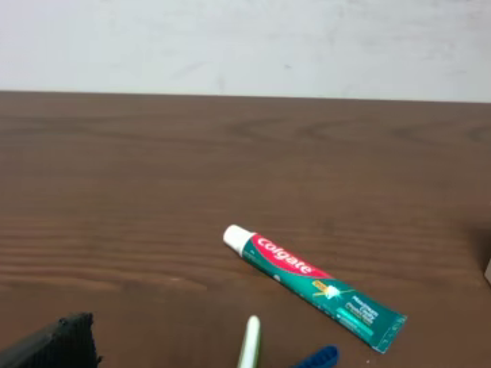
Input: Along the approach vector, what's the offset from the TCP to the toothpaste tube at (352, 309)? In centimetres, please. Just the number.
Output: 15
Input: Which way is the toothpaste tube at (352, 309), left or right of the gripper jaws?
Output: right
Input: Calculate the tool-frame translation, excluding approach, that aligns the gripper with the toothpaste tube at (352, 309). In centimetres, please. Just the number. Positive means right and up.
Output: 4, -13
